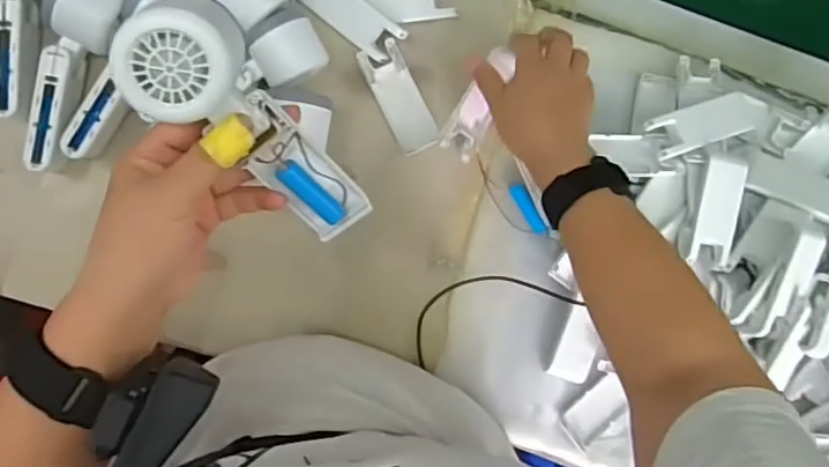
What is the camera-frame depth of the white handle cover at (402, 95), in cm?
60.1
